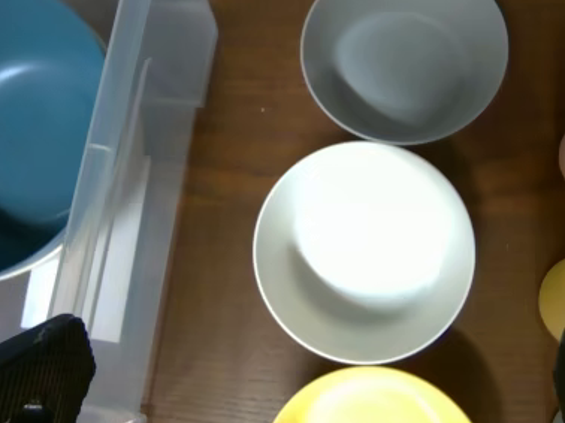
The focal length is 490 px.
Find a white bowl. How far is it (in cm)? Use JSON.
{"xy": [365, 242], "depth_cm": 30.4}
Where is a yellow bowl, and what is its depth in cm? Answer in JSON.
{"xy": [368, 410], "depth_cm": 28.7}
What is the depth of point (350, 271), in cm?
30.3
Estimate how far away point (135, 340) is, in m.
0.310
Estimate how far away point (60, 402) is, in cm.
8.7
